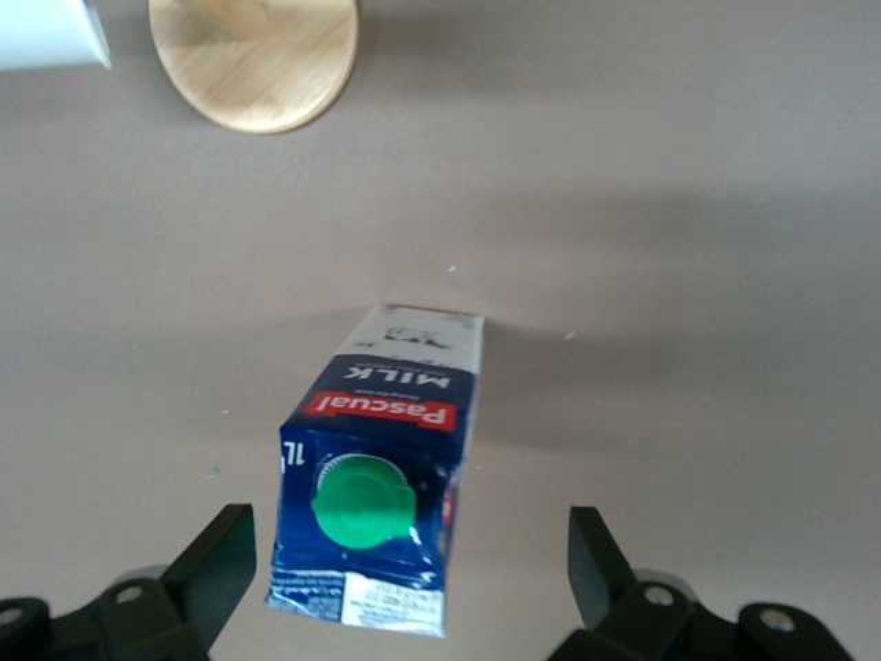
(1) how much left or right till im lined up with the milk at (375, 475)
Solution: Left by 14 mm.
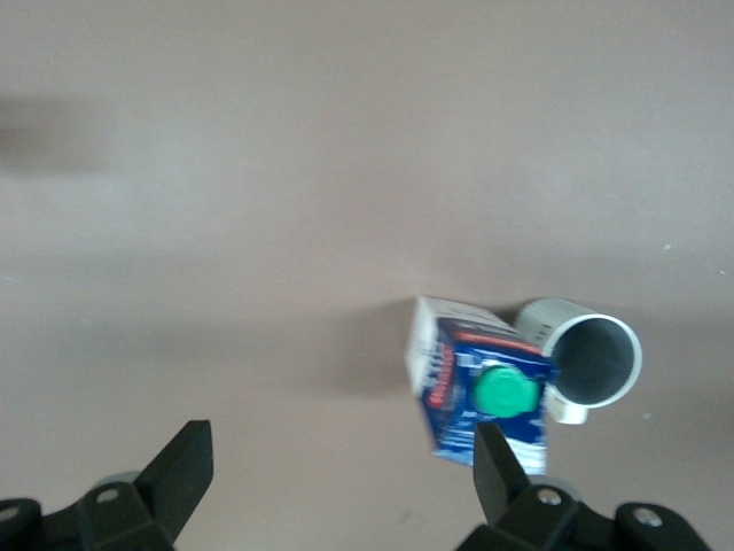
(2) how much left or right till im lined up with the milk at (483, 392)
Solution: Right by 78 mm.
